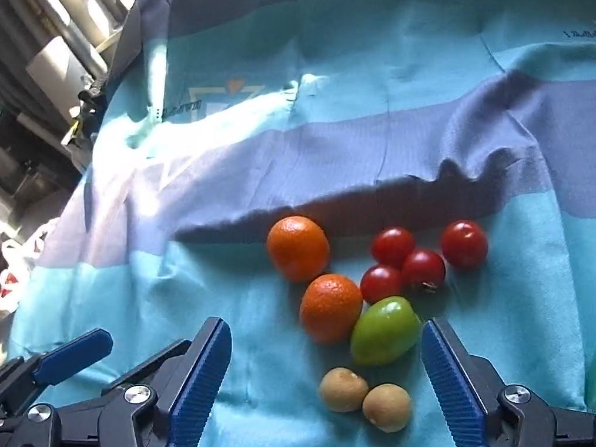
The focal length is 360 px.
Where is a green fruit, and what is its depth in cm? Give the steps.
Pixel: (385, 333)
Opposite edges: (351, 353), (413, 312)
Size in the image = √((413 − 351)² + (353 − 312)²) = 74 px
True size ≈ 4.1 cm
Distance = focal length × true size ÷ size in the image = 360 × 4.1 ÷ 74 = 19.9 cm
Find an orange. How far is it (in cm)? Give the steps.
Pixel: (332, 302)
Opposite edges: (313, 340), (346, 277)
Size in the image = √((346 − 313)² + (340 − 277)²) = 71 px
True size ≈ 4.2 cm
Distance = focal length × true size ÷ size in the image = 360 × 4.2 ÷ 71 = 21.3 cm
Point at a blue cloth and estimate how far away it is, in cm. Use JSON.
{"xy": [535, 60], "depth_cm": 28.7}
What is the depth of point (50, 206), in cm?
170.9
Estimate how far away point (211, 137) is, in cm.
43.5
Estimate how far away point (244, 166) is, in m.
0.361
